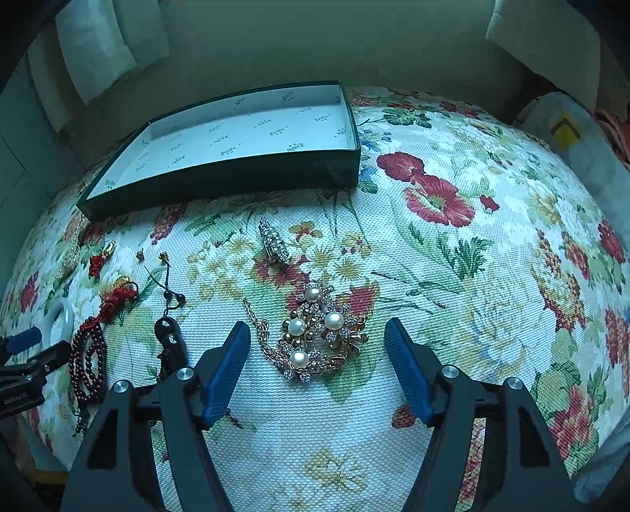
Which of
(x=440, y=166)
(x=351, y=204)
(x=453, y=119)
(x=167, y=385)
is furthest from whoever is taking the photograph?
(x=453, y=119)

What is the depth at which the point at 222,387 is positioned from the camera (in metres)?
0.075

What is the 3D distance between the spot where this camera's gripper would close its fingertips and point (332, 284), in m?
0.028

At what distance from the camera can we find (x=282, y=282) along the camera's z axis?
144 mm

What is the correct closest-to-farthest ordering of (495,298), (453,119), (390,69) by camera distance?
(495,298) → (453,119) → (390,69)

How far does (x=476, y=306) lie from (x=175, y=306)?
19.3 cm

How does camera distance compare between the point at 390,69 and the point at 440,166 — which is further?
the point at 390,69

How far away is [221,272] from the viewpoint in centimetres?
15.1

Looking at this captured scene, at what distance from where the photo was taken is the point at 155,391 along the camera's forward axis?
0.063 m

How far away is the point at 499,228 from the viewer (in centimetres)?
15.6

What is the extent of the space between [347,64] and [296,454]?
0.631 m

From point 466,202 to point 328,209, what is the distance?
118 mm

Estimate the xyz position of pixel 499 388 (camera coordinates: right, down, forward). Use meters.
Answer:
(0.067, 0.046, 0.061)

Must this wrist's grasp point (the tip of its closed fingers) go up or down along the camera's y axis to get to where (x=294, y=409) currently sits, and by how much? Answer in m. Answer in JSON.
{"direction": "down", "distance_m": 0.036}

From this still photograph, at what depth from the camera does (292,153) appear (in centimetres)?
15.7

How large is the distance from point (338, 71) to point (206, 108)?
0.321 m

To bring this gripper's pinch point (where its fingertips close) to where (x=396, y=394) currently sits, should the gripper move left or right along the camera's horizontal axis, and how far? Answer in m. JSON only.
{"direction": "right", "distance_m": 0.038}

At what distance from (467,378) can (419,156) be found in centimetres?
21.2

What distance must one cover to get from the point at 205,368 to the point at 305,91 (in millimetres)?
349

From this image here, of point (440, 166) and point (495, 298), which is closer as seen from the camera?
point (495, 298)

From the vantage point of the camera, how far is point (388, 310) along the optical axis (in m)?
0.130

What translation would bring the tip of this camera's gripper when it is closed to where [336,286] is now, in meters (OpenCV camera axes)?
(0.010, -0.024, 0.011)

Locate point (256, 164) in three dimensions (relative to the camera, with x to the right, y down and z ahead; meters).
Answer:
(-0.045, -0.073, 0.165)

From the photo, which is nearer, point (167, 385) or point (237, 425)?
point (167, 385)

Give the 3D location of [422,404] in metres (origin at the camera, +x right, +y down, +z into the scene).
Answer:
(0.034, 0.046, 0.064)

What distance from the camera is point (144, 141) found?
29.1cm

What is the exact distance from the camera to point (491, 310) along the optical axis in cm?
12.2
